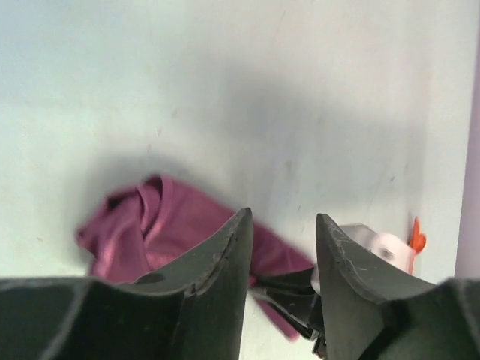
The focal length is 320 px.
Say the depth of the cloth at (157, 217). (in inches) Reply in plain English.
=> 9.8 in or so.
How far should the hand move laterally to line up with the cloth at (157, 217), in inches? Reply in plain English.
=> For the cloth at (157, 217): 3.9 in left.
